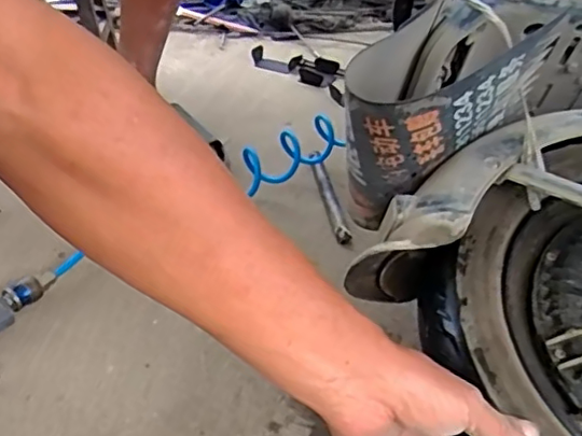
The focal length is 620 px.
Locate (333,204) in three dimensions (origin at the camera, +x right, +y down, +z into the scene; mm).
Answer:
(51, -18, 813)

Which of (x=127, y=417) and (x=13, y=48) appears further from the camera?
(x=127, y=417)

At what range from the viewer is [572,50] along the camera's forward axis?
593 mm

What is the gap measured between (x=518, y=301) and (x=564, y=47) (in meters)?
0.26

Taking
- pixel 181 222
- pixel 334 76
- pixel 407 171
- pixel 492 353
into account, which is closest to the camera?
pixel 181 222

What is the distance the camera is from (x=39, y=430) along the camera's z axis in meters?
0.51

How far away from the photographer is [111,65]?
0.931ft

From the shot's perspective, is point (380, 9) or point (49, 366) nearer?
point (49, 366)

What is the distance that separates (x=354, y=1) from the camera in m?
1.64

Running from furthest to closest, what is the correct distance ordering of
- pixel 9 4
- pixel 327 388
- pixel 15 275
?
pixel 15 275, pixel 327 388, pixel 9 4

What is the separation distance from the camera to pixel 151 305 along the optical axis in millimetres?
642

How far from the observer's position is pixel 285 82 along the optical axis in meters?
1.21

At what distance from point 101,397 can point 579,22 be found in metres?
0.53

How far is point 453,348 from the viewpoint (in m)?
0.44

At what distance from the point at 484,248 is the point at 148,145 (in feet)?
0.92

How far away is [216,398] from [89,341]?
137 millimetres

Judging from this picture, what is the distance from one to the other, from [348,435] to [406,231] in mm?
161

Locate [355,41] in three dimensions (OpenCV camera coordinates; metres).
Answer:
(0.140, -0.400, 1.434)

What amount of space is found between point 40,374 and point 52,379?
0.01 meters

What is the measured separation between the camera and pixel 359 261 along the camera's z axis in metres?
0.47

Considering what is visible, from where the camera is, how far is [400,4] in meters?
0.66

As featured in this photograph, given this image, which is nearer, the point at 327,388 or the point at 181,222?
the point at 181,222

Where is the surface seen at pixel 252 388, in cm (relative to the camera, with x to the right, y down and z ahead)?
(-3.7, 15.7, 57.6)
